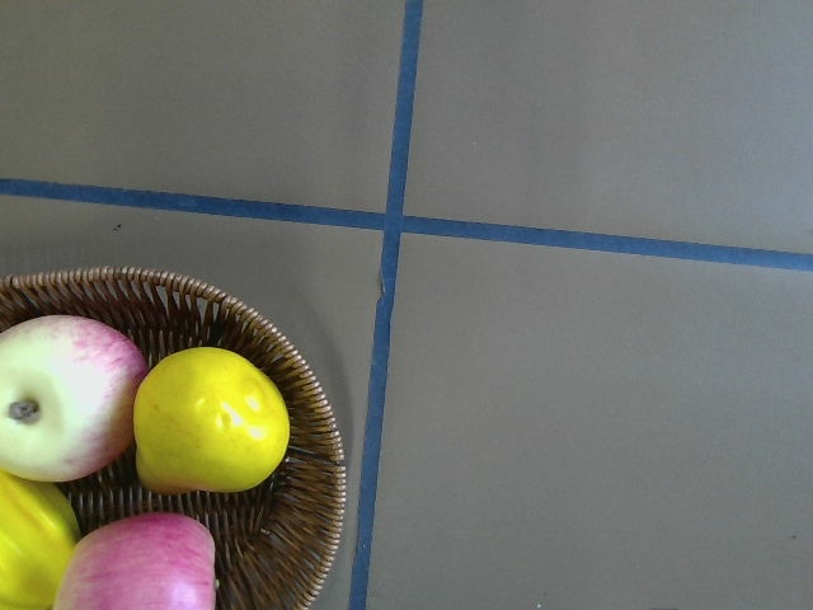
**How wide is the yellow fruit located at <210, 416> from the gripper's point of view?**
71 millimeters.

